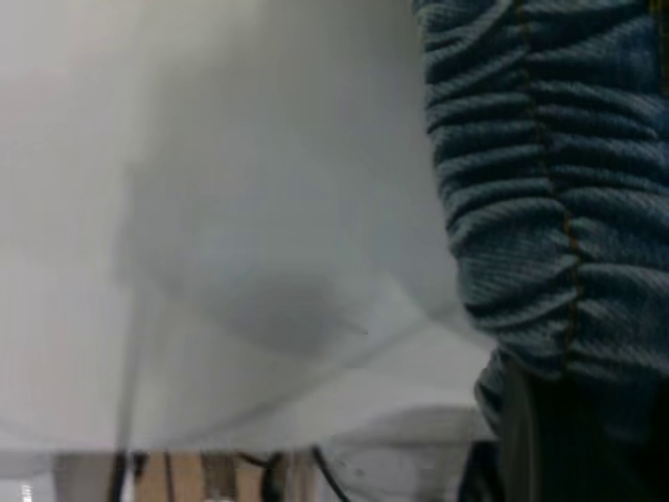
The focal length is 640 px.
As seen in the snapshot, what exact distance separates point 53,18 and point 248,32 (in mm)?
57

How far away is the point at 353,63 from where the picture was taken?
0.203 m

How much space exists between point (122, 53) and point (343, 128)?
0.236ft

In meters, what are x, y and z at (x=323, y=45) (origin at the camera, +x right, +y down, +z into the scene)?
(-0.006, -0.066, 0.198)

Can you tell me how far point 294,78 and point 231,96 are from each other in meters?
0.021

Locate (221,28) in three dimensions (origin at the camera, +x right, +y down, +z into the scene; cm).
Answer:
(-3.6, -6.9, 19.4)

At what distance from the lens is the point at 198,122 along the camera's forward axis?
0.683 feet

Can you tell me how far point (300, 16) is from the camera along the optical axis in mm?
194

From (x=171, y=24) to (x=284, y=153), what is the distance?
0.052m

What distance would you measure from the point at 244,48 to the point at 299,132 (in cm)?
3.1

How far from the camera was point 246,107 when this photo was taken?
0.676ft

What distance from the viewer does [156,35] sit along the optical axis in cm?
19.6

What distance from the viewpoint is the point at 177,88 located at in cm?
20.4

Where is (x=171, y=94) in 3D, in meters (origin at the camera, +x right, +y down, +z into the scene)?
(-0.054, -0.052, 0.205)

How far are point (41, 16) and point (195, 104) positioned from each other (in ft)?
0.163

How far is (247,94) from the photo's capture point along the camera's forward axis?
0.204 m

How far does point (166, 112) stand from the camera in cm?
20.8

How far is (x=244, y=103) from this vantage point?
0.205 m
